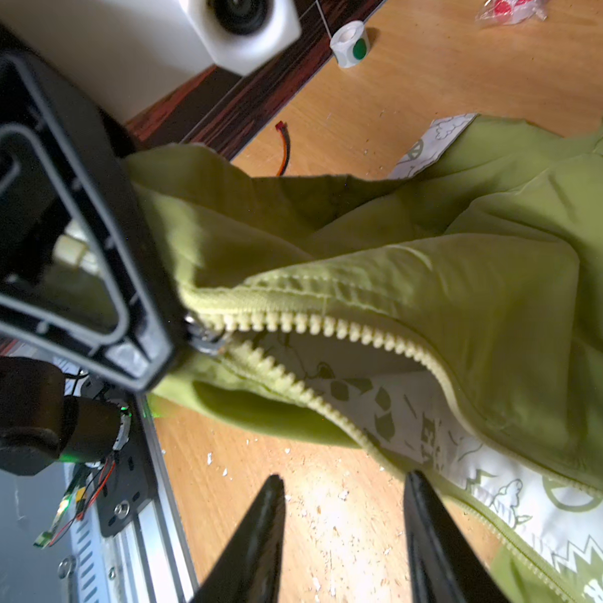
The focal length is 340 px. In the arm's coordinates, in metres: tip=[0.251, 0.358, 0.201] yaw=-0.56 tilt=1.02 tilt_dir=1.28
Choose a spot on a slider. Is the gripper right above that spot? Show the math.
Slider: at (204, 339)
Where the gripper would land: (440, 490)
Gap right in the image ≈ -0.015 m
Gap up in the image ≈ 0.030 m
Image right, in the arm's axes = (cos(yaw), sin(yaw)) = (cos(-0.56), sin(-0.56)) = (0.847, -0.531)
Image up, in the arm's axes = (-sin(yaw), cos(yaw)) = (0.531, 0.847)
Move = gap right × image right + gap up × image up = -0.015 × (0.847, -0.531) + 0.030 × (0.531, 0.847) = (0.003, 0.033) m
Goal = tip + move = (0.251, 0.358) + (0.003, 0.033) = (0.254, 0.391) m
Distance to move = √(0.003² + 0.033²) = 0.033 m
Lined up (within 0.02 m)? 0.033 ≥ 0.02, so no
